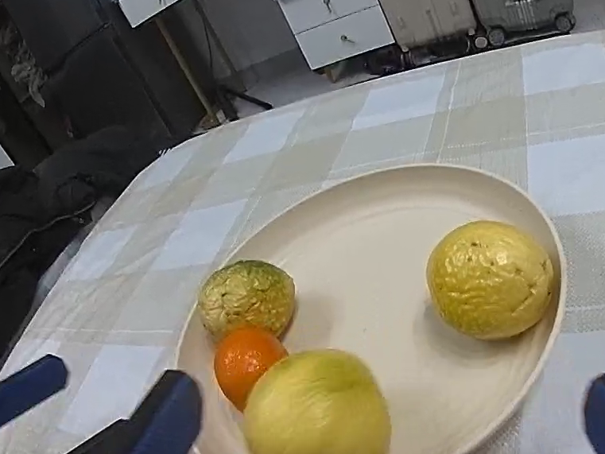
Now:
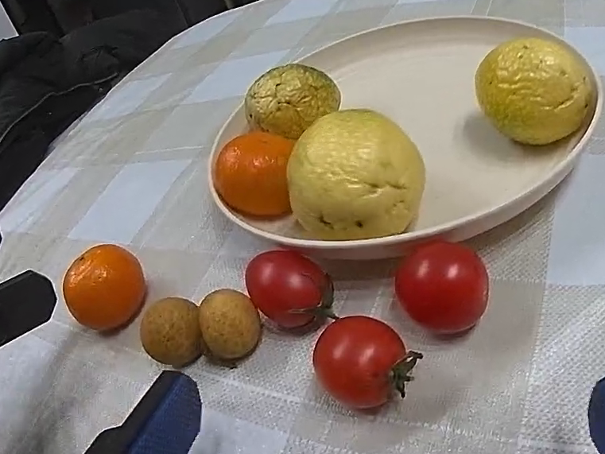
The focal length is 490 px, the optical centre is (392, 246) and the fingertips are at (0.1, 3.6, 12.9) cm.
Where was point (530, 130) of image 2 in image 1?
[489, 334]
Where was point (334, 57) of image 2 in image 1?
[286, 227]
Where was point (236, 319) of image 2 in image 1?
out of view
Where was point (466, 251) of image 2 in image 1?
out of view
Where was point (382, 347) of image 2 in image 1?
out of view
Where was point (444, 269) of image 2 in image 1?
out of view
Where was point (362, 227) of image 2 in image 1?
out of view
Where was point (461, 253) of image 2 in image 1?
out of view
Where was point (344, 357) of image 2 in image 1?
out of view
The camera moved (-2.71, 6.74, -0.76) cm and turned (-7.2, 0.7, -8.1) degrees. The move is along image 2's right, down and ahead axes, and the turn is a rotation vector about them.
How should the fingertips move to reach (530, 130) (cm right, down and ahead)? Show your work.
Match in image 1: (489, 334)
Lens distortion: small
Without the rotation = (489, 334) rotated by (7.2, -0.7, 8.1) degrees = (472, 284)
Disparity in y = 284 - 130 = 154 px
Pixels from centre = 284 - 246 = 38 px
Depth = (focal length · move down - pixels from centre · move ahead) / disparity = (490 · 6.74 - 38 · (-0.76)) / 154 = (3302.6 - (-28.88)) / 154 = 3331.48 / 154 = 21.6 cm
Right of the camera ≈ 6.4 cm
Down from the camera ≈ -5.4 cm
Offset = (right, down, depth) - fingertips = (6.4, -5.4, 21.6) - (0.1, 3.6, 12.9) = (6.3, -9.0, 8.7) cm
Would the fingertips close on that exact spot? no
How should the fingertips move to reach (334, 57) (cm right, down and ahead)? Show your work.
Match in image 1: (286, 227)
Lens distortion: too large to triangulate
Depth ≈ 31.1 cm
Right of the camera ≈ -3.9 cm
Down from the camera ≈ -12.7 cm
Offset = (right, down, depth) - fingertips = (-3.9, -12.7, 31.1) - (0.1, 3.6, 12.9) = (-4.0, -16.3, 18.2) cm
Would the fingertips close on that exact spot? no
